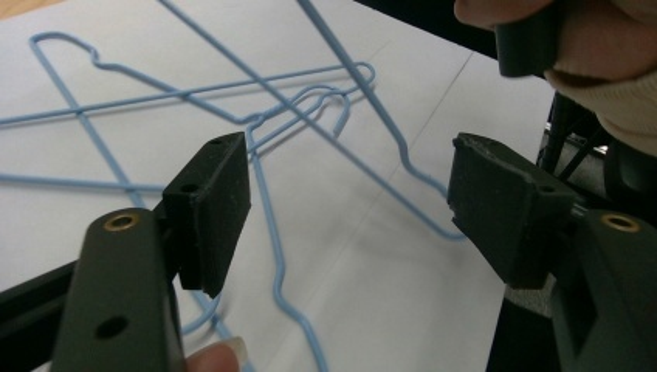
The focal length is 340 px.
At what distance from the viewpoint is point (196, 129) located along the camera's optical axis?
27.6 centimetres

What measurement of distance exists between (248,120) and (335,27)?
196 mm

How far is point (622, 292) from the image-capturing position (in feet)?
0.18

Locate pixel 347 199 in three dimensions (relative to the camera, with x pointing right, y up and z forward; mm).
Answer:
(15, -10, 258)

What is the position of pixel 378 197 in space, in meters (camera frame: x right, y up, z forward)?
(0.040, -0.009, 0.264)

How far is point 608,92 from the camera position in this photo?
0.16 meters

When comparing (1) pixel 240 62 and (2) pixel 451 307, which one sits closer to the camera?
(2) pixel 451 307

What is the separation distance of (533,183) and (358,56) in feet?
1.10

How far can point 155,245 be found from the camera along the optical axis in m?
0.07

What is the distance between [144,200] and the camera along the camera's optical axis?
0.23m

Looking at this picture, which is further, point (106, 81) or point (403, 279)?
point (106, 81)

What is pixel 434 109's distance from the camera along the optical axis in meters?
0.34

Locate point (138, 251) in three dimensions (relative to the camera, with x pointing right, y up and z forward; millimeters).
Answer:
(-37, -13, 64)

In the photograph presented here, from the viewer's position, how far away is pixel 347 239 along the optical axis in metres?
0.24

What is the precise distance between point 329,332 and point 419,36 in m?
0.38

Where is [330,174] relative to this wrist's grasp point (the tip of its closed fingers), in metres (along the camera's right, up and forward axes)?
(-0.003, 0.005, 0.163)

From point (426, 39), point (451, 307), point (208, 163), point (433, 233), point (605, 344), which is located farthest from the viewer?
point (426, 39)

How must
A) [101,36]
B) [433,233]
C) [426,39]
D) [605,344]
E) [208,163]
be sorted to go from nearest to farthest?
[605,344], [208,163], [433,233], [101,36], [426,39]

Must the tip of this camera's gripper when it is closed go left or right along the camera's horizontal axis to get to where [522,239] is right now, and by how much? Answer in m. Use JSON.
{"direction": "right", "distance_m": 0.041}

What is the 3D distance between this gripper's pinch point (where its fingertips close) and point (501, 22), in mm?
102

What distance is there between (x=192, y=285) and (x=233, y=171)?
3.3 centimetres

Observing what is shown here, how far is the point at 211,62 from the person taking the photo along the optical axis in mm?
331

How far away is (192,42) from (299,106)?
0.14 metres

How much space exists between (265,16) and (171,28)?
10.8cm

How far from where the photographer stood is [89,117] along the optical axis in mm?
266

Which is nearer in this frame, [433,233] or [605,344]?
[605,344]

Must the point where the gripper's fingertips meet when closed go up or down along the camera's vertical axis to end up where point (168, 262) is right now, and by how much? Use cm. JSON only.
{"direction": "down", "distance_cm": 2.2}
